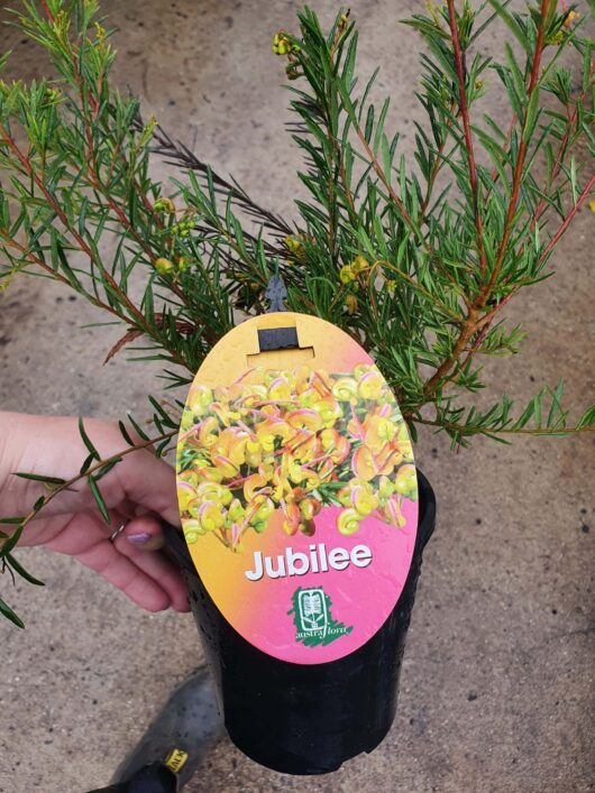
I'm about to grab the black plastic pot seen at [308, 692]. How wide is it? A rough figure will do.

Approx. 13 centimeters

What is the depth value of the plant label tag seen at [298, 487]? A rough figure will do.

Approx. 45 centimeters

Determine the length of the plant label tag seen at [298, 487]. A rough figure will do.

Approx. 14 centimeters

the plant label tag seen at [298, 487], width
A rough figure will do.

Approx. 9 centimeters

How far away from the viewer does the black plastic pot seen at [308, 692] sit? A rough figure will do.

Approx. 50 centimeters

